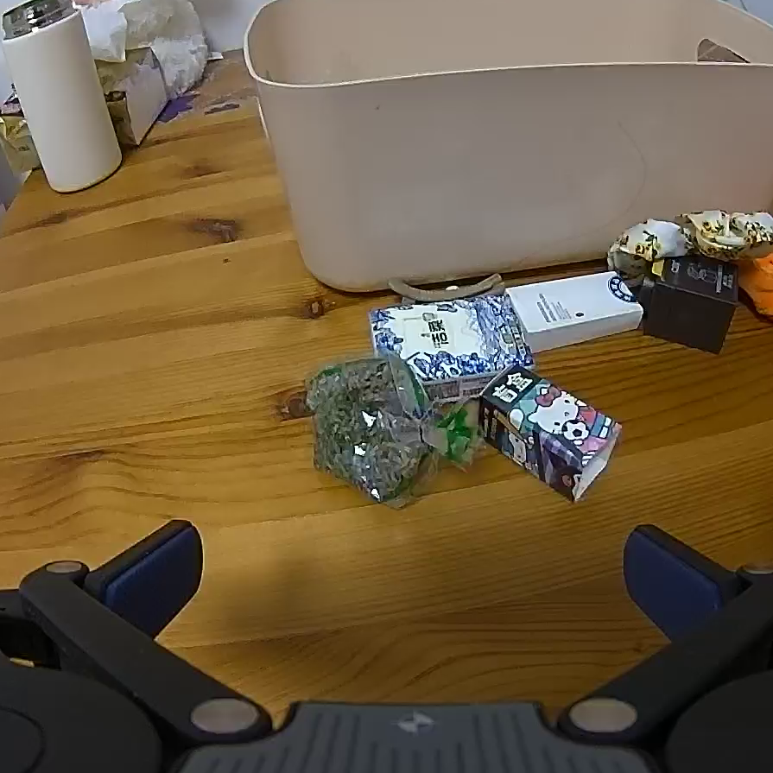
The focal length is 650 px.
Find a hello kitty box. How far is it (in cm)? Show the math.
Pixel: (560, 439)
Edges: (483, 394), (604, 466)
Apparent size = sqrt((604 - 483)^2 + (466 - 394)^2) = 141 px
Real size ≈ 5.2 cm
Distance from the camera = focal length * real size / apparent size = 650 * 5.2 / 141 = 24.0 cm
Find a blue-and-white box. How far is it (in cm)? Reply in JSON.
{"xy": [455, 345], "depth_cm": 26.0}
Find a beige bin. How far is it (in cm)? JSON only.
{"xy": [455, 123], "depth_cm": 24.2}
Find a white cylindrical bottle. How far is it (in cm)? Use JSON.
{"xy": [47, 53], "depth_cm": 35.1}
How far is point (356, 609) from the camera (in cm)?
20.6
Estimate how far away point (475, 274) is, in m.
0.31
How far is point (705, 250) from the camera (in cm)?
26.4
